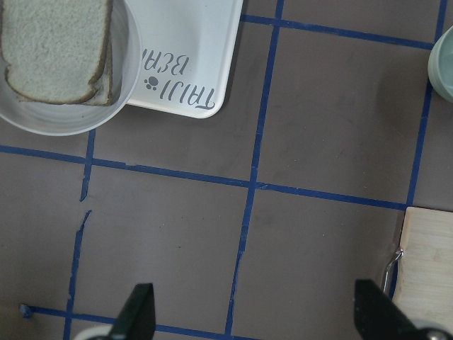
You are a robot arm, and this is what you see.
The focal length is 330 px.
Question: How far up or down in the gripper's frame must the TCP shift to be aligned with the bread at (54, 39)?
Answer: 186 mm up

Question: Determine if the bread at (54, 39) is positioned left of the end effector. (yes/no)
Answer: yes

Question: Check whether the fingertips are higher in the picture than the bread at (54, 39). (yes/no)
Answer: no

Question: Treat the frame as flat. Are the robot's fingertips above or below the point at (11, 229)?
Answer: below

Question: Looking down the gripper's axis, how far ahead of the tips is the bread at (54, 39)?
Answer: 226 mm

